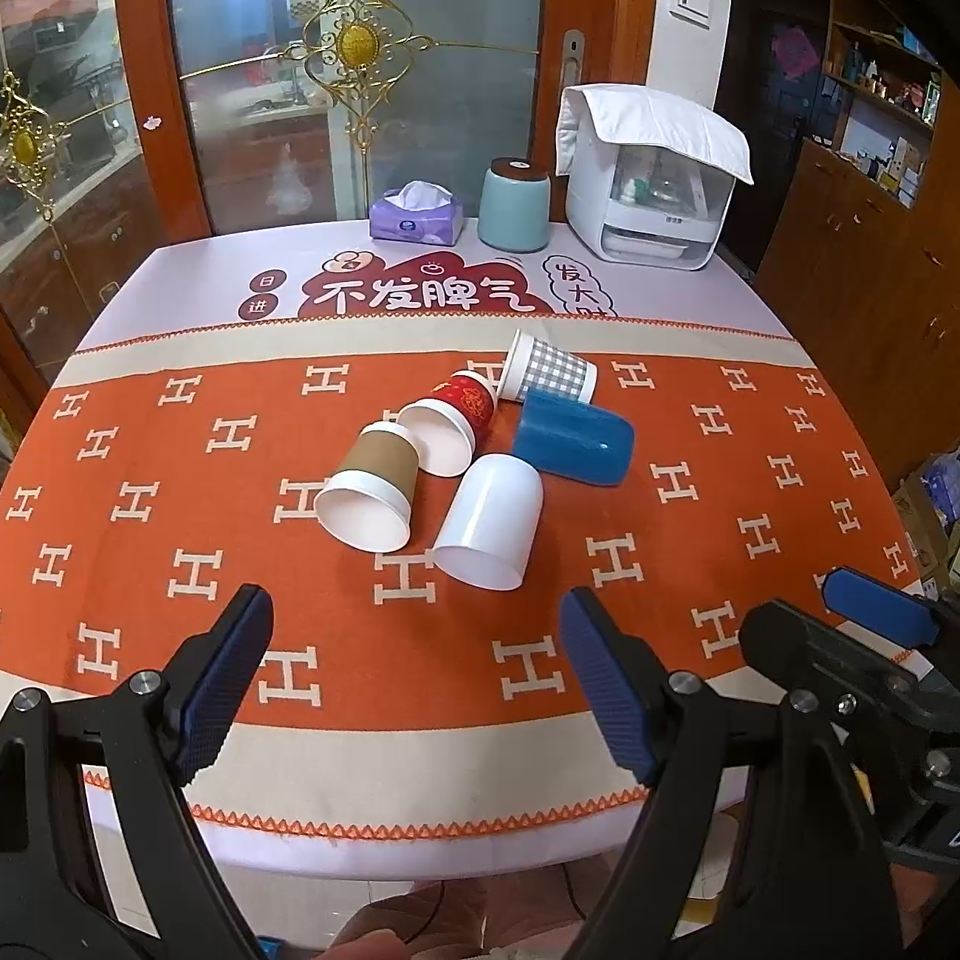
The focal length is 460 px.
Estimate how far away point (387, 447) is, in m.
0.352
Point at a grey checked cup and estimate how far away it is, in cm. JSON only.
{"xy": [546, 368], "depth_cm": 40.8}
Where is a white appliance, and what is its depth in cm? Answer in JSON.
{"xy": [652, 193], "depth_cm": 55.9}
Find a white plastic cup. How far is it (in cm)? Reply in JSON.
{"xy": [489, 521], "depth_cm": 31.7}
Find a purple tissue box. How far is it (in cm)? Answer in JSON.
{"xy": [417, 215], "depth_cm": 64.0}
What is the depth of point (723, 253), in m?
2.528
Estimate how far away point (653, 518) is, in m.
0.380
